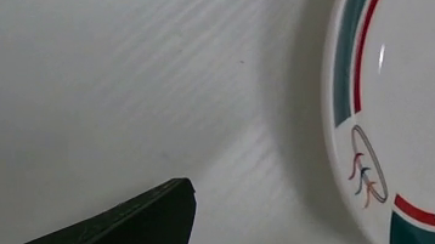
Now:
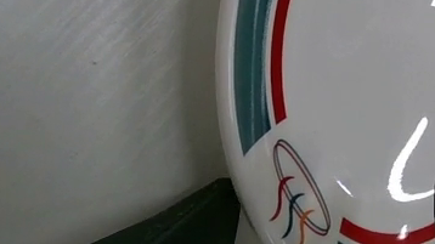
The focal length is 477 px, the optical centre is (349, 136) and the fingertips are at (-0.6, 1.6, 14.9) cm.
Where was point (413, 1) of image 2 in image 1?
out of view
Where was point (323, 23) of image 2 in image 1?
[390, 47]
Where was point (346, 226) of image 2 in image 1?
[399, 200]
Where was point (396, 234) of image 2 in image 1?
out of view
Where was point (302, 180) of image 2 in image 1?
[369, 158]
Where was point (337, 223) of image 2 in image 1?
[392, 196]
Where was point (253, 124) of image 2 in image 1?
[342, 109]
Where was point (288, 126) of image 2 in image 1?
[362, 117]
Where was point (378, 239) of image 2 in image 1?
[422, 215]
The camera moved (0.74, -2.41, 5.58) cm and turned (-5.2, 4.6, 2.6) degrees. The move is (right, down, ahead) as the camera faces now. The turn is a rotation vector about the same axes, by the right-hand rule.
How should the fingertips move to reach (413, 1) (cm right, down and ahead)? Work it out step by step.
Same point in image 1: out of view, so can't triangulate
Depth ~ 18.2 cm
Right of the camera = (x - centre x) * depth / focal length = (413 - 349) * 18.2 / 477 = 2.4 cm
Down from the camera = (y - centre y) * depth / focal length = (1 - 136) * 18.2 / 477 = -5.2 cm
Offset = (right, down, depth) - fingertips = (2.4, -5.2, 18.2) - (-0.6, 1.6, 14.9) = (3.0, -6.8, 3.3) cm
Would the fingertips close on that exact spot? no
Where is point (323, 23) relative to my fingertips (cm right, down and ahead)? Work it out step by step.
Same point in image 1: (390, 47)
Lens distortion: small
Without the rotation = (390, 47) rotated by (5.2, -4.6, -2.6) degrees = (347, 1)
Parallax in x = 347 - 323 = 24 px
Pixels from centre = 347 - 349 = -2 px
Depth = (focal length * move right - pixels from centre * move ahead) / parallax = (477 * 0.74 - (-2) * 5.58) / 24 = (352.98 - (-11.16)) / 24 = 364.14 / 24 = 15.2 cm
Right of the camera = (x - centre x) * depth / focal length = (323 - 349) * 15.2 / 477 = -0.8 cm
Down from the camera = (y - centre y) * depth / focal length = (23 - 136) * 15.2 / 477 = -3.6 cm
Offset = (right, down, depth) - fingertips = (-0.8, -3.6, 15.2) - (-0.6, 1.6, 14.9) = (-0.2, -5.2, 0.3) cm
Would the fingertips close on that exact spot? no
